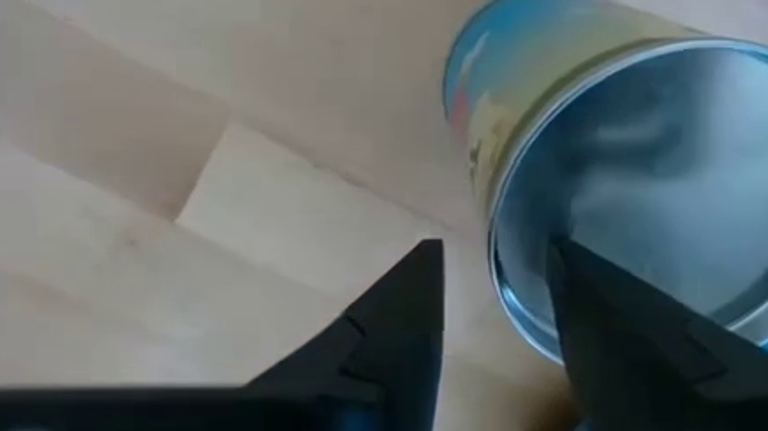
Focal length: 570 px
Q: how far to the can from gripper tips in each direction
Use a full sentence.
A: The three-part move needed to put the fingertips on the can is 29 mm to the right, 21 mm up and 10 mm forward.
